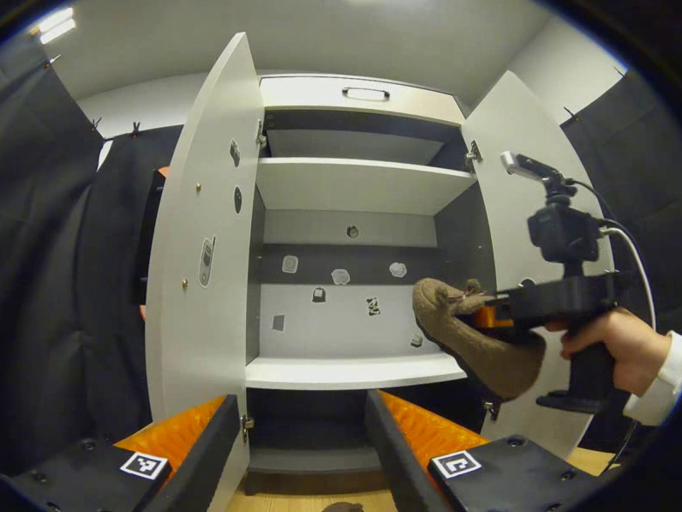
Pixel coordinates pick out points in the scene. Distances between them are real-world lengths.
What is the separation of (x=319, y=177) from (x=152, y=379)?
58.3 cm

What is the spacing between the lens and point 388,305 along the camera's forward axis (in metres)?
0.797

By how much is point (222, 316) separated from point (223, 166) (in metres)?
0.220

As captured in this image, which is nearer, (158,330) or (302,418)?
(158,330)

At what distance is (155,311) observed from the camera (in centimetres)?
16.7

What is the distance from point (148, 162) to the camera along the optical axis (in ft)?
3.272

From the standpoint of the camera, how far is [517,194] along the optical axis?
0.446 metres

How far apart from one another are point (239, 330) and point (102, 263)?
91.7 cm

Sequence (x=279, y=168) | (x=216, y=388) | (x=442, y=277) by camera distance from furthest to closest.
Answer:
(x=442, y=277), (x=279, y=168), (x=216, y=388)

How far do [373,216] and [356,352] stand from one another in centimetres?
46.8

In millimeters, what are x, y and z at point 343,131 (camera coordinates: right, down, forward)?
(17, -395, 700)

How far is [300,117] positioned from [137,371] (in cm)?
123.5

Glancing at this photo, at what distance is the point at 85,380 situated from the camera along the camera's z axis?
59.8 cm

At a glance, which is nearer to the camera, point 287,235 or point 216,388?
point 216,388

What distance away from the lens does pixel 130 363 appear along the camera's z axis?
82.1 centimetres

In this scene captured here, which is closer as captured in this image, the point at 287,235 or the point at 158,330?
the point at 158,330

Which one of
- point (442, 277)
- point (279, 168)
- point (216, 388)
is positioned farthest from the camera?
point (442, 277)

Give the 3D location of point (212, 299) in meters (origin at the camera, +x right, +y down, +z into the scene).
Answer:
(-0.146, 0.056, 0.283)

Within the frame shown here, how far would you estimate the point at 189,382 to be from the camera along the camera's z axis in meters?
0.201

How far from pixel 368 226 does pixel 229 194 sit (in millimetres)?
538

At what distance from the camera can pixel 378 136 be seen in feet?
2.374

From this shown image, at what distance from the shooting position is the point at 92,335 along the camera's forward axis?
0.695m

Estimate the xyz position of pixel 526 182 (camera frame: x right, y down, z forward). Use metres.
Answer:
(0.352, -0.159, 0.411)
